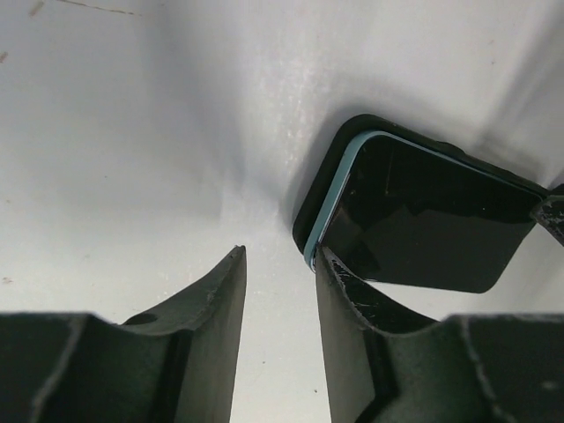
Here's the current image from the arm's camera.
Q: The phone seen at (411, 211) is how far from the camera (centimeters)? Leave out the unit.
A: 17.0
Q: Sighting down the gripper, is the phone seen at (411, 211) within 3 centimeters of that line?
A: no
